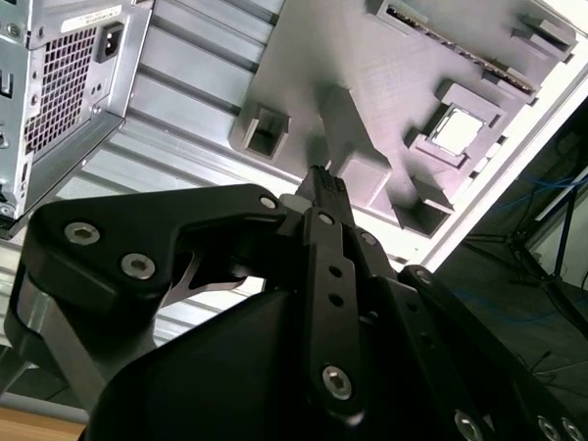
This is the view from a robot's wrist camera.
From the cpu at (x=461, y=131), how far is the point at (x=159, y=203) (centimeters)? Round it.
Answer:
About 30 centimeters
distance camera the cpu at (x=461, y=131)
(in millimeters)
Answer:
About 330 millimeters
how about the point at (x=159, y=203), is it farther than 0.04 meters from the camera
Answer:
Yes
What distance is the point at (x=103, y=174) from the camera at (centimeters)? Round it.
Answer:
About 37 centimeters
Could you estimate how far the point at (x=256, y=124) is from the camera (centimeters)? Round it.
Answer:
About 30 centimeters
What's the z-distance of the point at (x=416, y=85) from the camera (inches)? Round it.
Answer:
About 13 inches
